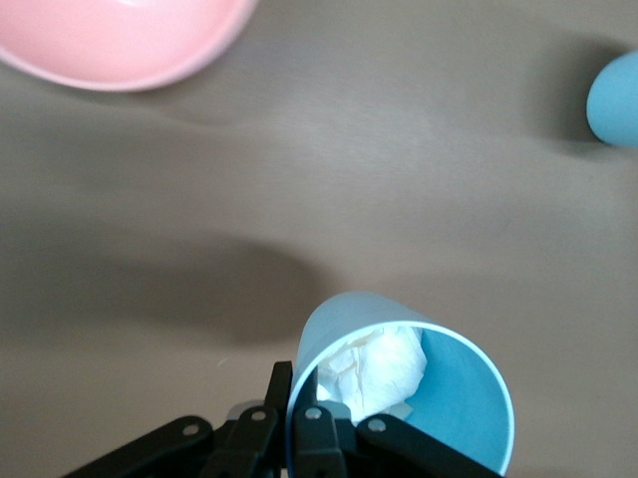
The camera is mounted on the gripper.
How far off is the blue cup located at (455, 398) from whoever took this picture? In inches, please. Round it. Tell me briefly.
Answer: The blue cup located at (455, 398) sits about 6 inches away.
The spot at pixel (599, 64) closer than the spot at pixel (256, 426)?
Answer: No.
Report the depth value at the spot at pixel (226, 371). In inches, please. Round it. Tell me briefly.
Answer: Looks like 10 inches.
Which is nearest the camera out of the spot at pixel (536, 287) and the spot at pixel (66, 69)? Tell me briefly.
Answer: It looks like the spot at pixel (66, 69) is nearer.
